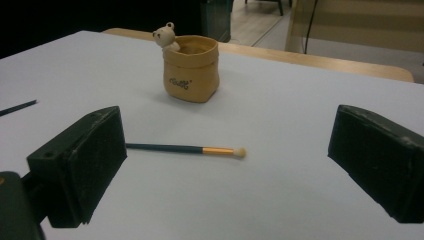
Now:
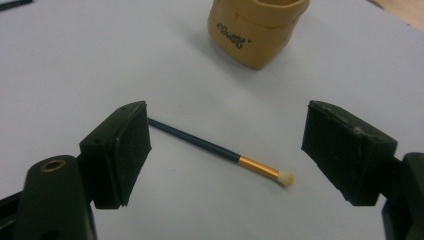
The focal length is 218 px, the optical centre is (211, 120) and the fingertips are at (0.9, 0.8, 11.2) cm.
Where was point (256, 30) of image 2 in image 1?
[192, 72]
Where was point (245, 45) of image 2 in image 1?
[189, 85]
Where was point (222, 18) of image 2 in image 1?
[171, 74]
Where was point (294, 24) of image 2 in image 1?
[215, 66]
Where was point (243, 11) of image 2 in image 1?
[181, 63]
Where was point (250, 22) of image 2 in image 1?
[187, 68]
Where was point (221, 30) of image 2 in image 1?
[172, 82]
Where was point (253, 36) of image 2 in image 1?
[192, 77]
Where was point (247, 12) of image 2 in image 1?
[183, 63]
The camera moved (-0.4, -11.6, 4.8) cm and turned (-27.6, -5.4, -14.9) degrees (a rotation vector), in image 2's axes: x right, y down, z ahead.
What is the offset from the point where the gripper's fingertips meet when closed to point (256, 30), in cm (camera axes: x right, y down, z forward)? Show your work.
In image 1: (192, 72)
Lens distortion: small
Corrected for the turn = (192, 72) rotated by (27.6, 5.4, 14.9) degrees = (243, -63)
Parallax in y = -63 - 30 = -93 px
Pixels from centre = -63 - 120 = -183 px
Depth = (focal length * move down - pixels from centre * move ahead) / parallax = (218 * (-11.6) - (-183) * 4.8) / (-93) = (-2528.8 - (-878.4)) / (-93) = -1650.4 / (-93) = 17.7 cm
Right of the camera = (x - centre x) * depth / focal length = (256 - 211) * 17.7 / 218 = 3.7 cm
Down from the camera = (y - centre y) * depth / focal length = (30 - 120) * 17.7 / 218 = -7.3 cm
From the fingertips = (right, down, depth) - fingertips = (3.7, -7.3, 17.7) - (0.9, 0.8, 11.2) = (2.8, -8.1, 6.5) cm
Would the fingertips close on that exact spot? no
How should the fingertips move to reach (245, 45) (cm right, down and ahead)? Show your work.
In image 1: (189, 85)
Lens distortion: small
Corrected for the turn = (189, 85) rotated by (27.6, 5.4, 14.9) degrees = (235, -44)
Parallax in y = -44 - 45 = -89 px
Pixels from centre = -44 - 120 = -164 px
Depth = (focal length * move down - pixels from centre * move ahead) / parallax = (218 * (-11.6) - (-164) * 4.8) / (-89) = (-2528.8 - (-787.2)) / (-89) = -1741.6 / (-89) = 19.6 cm
Right of the camera = (x - centre x) * depth / focal length = (245 - 211) * 19.6 / 218 = 3.1 cm
Down from the camera = (y - centre y) * depth / focal length = (45 - 120) * 19.6 / 218 = -6.7 cm
From the fingertips = (right, down, depth) - fingertips = (3.1, -6.7, 19.6) - (0.9, 0.8, 11.2) = (2.2, -7.5, 8.4) cm
Would the fingertips close on that exact spot? no
